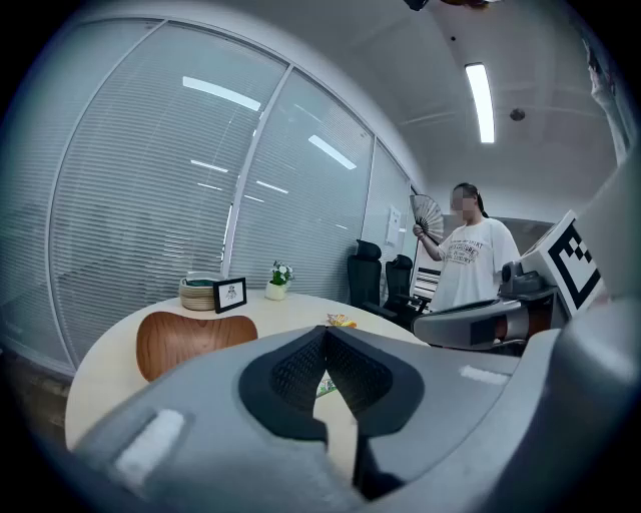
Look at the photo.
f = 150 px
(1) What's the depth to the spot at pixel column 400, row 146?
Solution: 189.3 cm
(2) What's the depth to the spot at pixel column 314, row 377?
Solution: 8.5 cm
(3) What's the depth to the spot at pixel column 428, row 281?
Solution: 274.2 cm
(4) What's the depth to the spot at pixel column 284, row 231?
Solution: 92.2 cm
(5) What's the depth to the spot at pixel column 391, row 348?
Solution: 7.2 cm
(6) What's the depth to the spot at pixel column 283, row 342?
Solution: 8.1 cm
